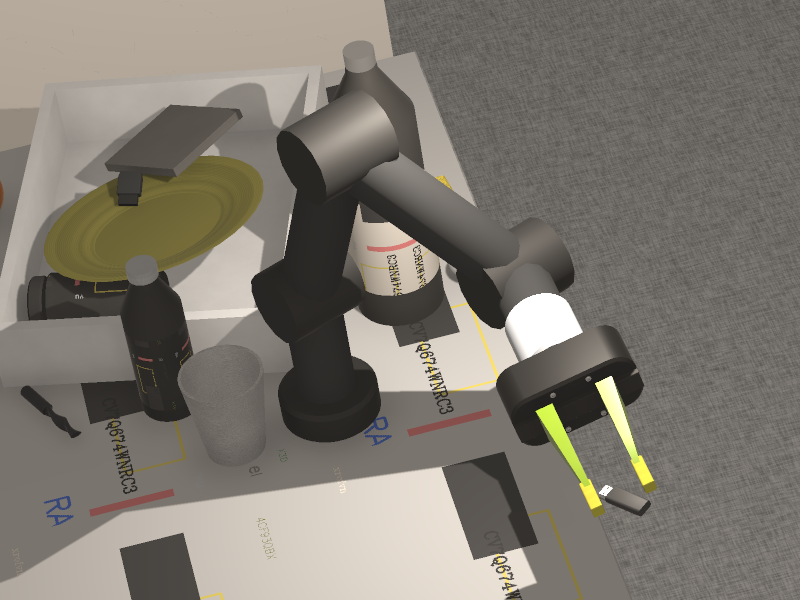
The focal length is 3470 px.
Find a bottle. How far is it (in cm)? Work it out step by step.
Position in the image: (155, 339)
Endpoints: (127, 345), (187, 331)
Size in the image = √((187 - 127)² + (345 - 331)²) = 62 px
Actual size ≈ 6.0 cm
Depth = focal length · actual size / size in the image = 3470 · 6.0 / 62 = 335.8 cm
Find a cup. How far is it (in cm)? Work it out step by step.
Position in the image: (226, 402)
Endpoints: (209, 348), (255, 457)
Size in the image = √((255 - 209)² + (457 - 348)²) = 118 px
Actual size ≈ 11.4 cm
Depth = focal length · actual size / size in the image = 3470 · 11.4 / 118 = 335.2 cm
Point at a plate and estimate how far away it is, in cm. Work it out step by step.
Position in the image: (157, 220)
Endpoints: (44, 248), (262, 192)
Size in the image = √((262 - 44)² + (248 - 192)²) = 225 px
Actual size ≈ 23.1 cm
Depth = focal length · actual size / size in the image = 3470 · 23.1 / 225 = 356.3 cm
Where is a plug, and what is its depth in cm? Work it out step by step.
Position in the image: (129, 187)
Endpoints: (130, 171), (130, 205)
Size in the image = 205 - 171 = 34 px
Actual size ≈ 3.6 cm
Depth = focal length · actual size / size in the image = 3470 · 3.6 / 34 = 367.4 cm
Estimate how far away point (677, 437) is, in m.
4.47
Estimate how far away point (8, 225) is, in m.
3.67
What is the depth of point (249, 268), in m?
3.55
